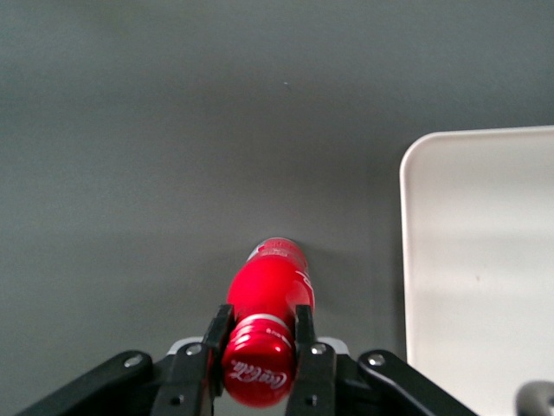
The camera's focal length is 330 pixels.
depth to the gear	gear not found
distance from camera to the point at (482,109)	30 cm
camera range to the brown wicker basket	brown wicker basket not visible
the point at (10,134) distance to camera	31 cm
